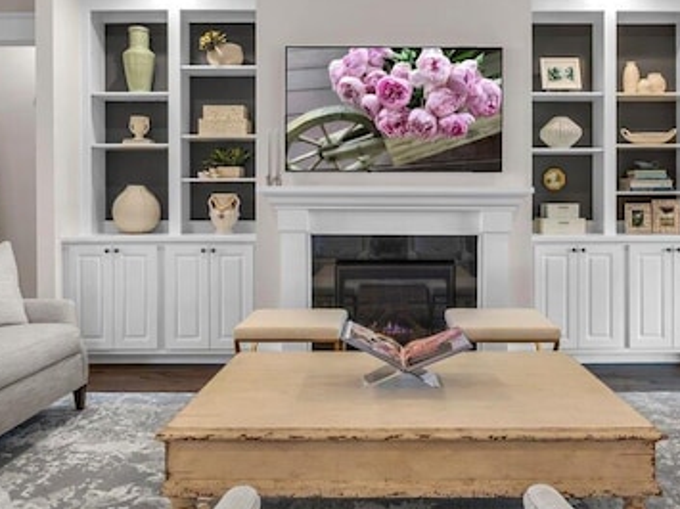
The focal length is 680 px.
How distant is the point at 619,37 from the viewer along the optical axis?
483 cm

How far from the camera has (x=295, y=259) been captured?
170 inches

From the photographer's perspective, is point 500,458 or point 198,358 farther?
point 198,358

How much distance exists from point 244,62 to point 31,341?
8.73 feet

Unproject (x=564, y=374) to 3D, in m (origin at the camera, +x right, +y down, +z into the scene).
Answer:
(0.81, 0.43, 2.45)

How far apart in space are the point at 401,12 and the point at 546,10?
1138 mm

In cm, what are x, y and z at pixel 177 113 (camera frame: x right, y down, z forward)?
(-112, -98, 474)

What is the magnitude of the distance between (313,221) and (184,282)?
974 millimetres

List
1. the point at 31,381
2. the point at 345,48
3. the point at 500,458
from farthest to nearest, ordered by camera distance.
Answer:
the point at 345,48
the point at 31,381
the point at 500,458

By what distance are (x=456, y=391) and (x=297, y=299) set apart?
220cm

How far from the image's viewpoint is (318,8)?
427cm

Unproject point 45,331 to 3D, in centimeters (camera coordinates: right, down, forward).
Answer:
(-136, 35, 329)

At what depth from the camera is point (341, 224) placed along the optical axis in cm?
430

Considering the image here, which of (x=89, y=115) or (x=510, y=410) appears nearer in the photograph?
(x=510, y=410)

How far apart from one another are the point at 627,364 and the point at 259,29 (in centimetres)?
326

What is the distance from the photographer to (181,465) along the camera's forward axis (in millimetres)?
1903

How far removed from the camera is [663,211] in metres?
4.61

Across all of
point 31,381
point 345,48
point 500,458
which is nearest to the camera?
point 500,458

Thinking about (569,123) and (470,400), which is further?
(569,123)

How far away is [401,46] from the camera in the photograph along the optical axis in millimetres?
4257

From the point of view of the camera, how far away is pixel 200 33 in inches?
196

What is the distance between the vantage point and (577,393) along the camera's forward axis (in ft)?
7.20

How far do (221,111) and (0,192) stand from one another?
2.68 meters
